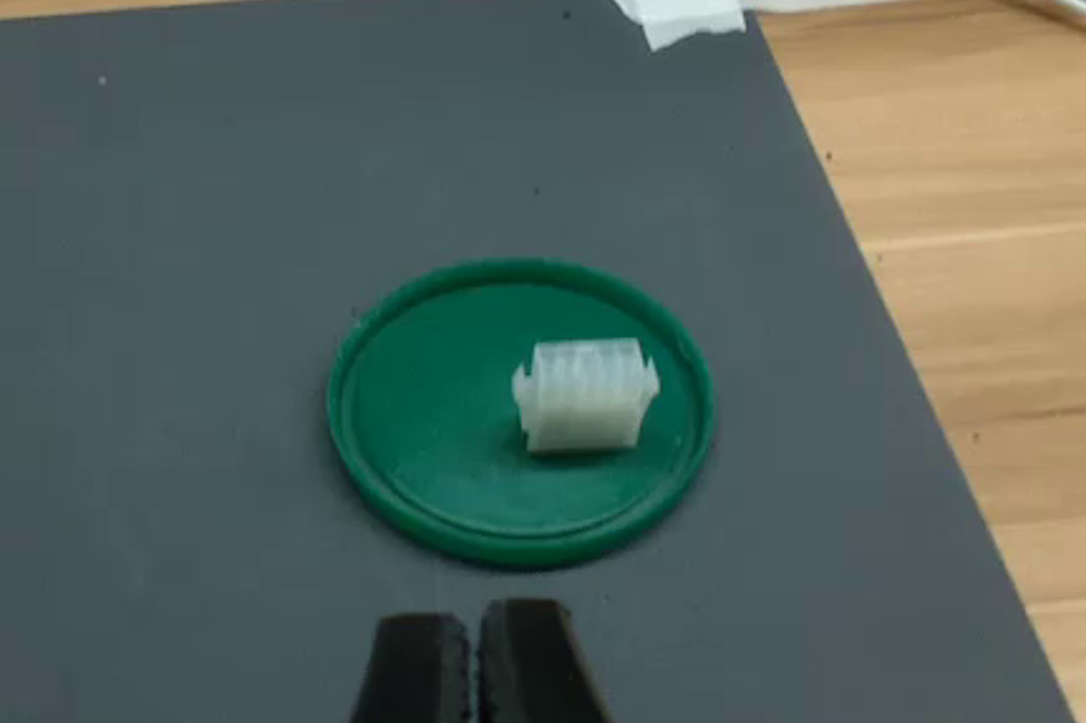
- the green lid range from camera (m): 0.353
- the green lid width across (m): 0.085
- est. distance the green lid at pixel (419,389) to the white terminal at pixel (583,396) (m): 0.043
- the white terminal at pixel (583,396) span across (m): 0.031
